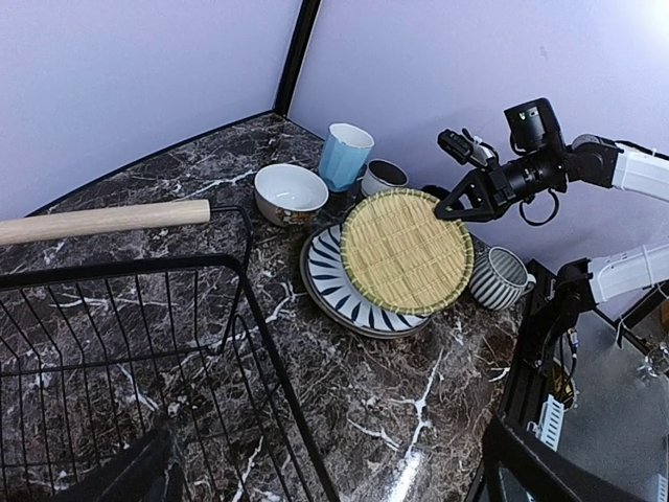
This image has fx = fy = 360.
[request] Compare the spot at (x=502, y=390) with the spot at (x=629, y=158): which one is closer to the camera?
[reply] The spot at (x=629, y=158)
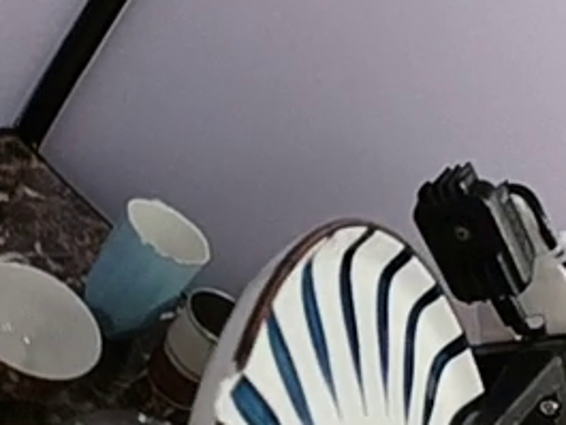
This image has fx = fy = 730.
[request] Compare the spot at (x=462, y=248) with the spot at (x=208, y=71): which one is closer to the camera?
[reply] The spot at (x=462, y=248)
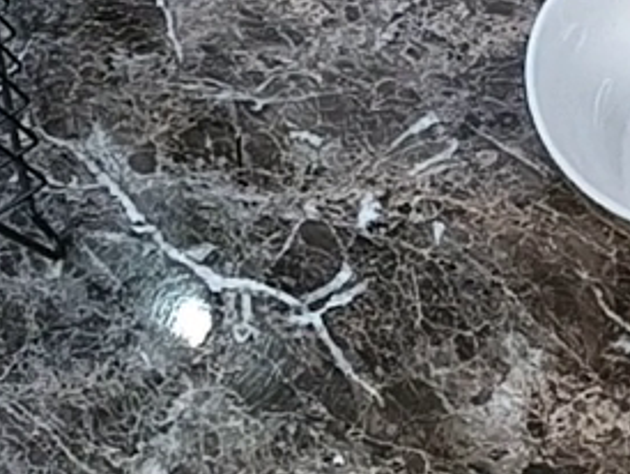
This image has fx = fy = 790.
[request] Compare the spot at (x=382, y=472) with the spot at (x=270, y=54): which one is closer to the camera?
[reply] The spot at (x=382, y=472)
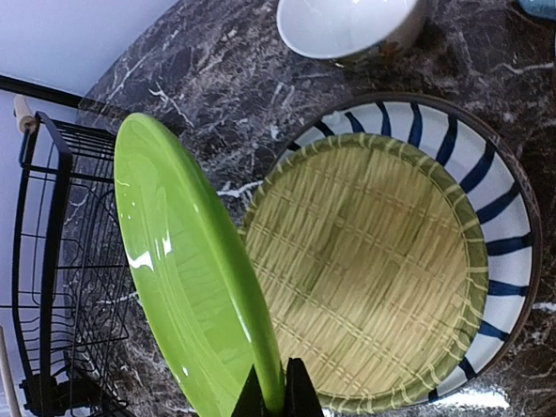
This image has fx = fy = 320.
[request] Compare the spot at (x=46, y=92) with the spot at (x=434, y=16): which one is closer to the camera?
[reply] The spot at (x=434, y=16)
